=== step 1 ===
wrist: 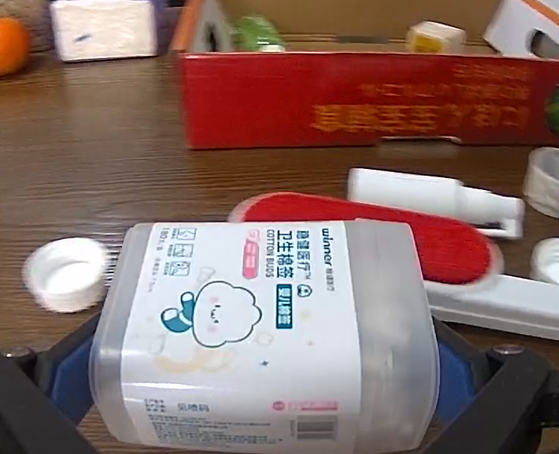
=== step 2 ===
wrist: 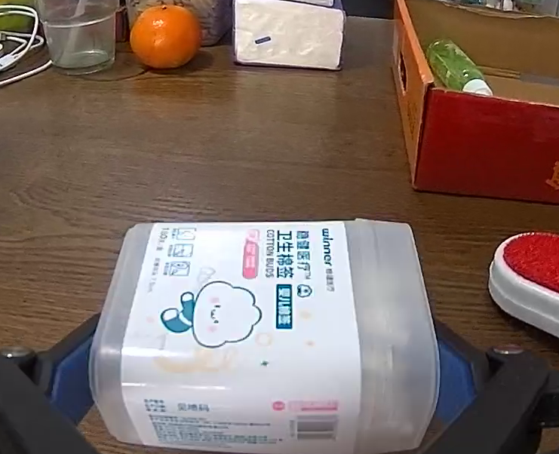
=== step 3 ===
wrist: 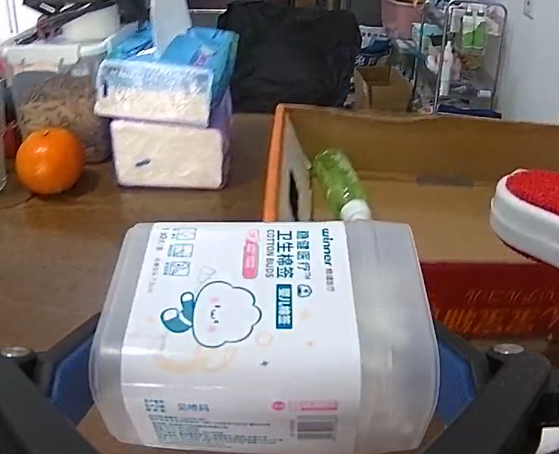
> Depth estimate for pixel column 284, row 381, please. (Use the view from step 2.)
4.7 inches
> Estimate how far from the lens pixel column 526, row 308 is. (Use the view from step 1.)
9.1 inches
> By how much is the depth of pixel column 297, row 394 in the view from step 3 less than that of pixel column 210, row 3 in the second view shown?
15.4 inches
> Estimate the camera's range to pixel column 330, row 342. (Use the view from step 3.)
4.7 inches
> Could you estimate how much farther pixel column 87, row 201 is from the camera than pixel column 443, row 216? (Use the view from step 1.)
2.3 inches
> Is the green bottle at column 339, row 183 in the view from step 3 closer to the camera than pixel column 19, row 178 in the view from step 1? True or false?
false
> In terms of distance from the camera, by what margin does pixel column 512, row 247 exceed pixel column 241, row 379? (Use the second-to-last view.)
5.6 inches
